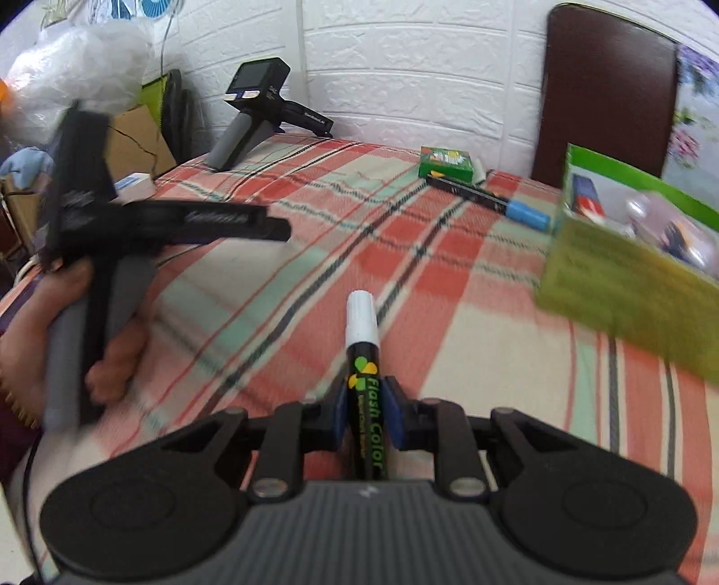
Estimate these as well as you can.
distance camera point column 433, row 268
22.7cm

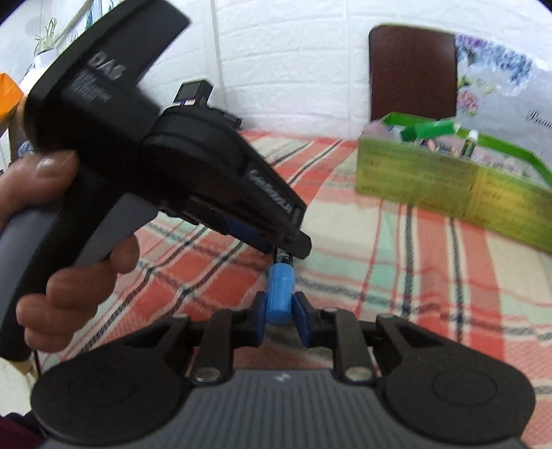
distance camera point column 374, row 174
25.3cm

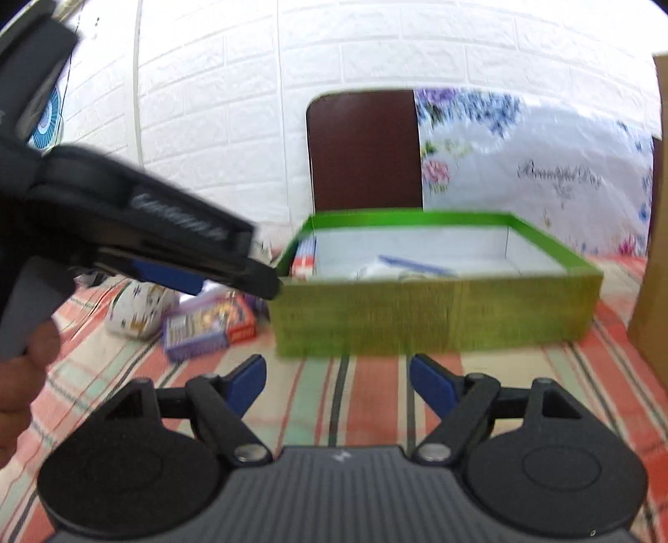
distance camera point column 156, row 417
6.4cm

